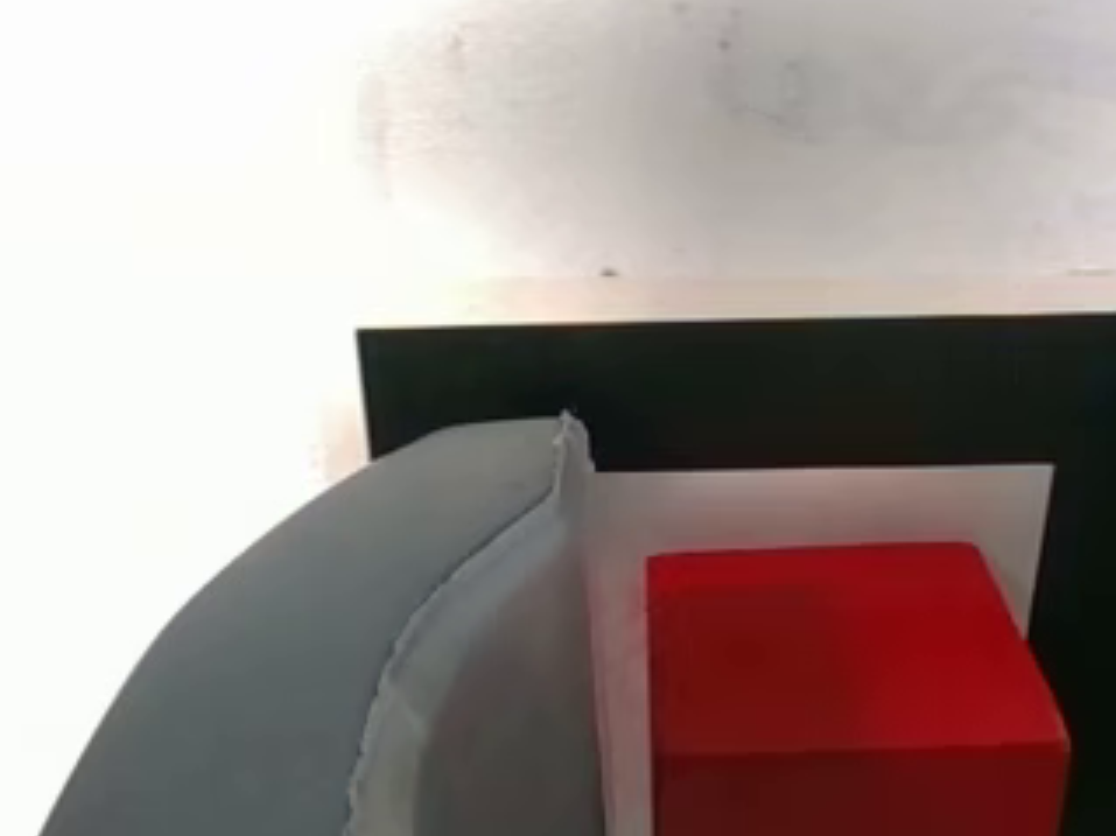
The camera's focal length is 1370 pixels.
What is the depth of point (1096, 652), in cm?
17.1
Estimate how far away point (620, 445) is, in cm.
15.8
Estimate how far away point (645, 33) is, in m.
0.136
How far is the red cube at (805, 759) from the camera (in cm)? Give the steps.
Actual span ≈ 3.9 cm
Edge pixels: (655, 763), (1064, 753)
Span in pixels = sqrt((1064 - 655)^2 + (763 - 753)^2) = 409 px
Distance from the camera = focal length * actual span / span in pixels = 1370 * 3.9 / 409 = 13.1 cm
